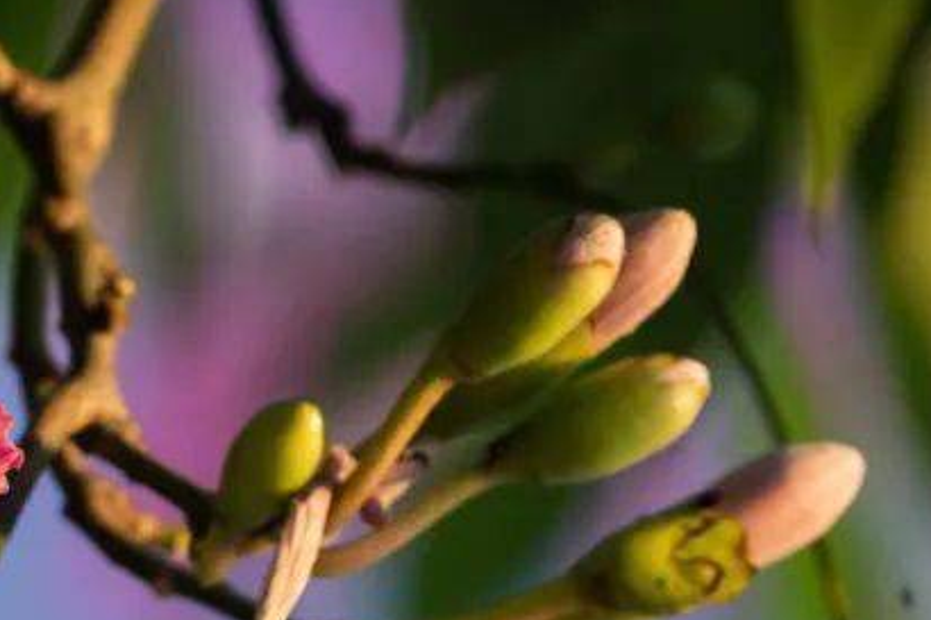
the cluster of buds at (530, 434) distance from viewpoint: 0.515 meters
